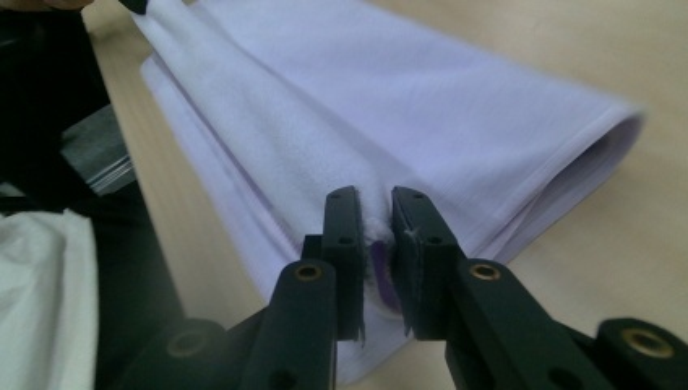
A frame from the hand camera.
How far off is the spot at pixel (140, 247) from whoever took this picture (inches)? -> 12.0 inches
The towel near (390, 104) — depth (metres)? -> 0.193 metres
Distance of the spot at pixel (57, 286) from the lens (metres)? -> 0.262 metres
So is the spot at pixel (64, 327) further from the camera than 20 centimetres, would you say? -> yes
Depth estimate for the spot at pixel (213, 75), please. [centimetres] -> 23.7 centimetres
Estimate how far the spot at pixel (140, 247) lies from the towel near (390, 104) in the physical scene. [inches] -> 9.8 inches
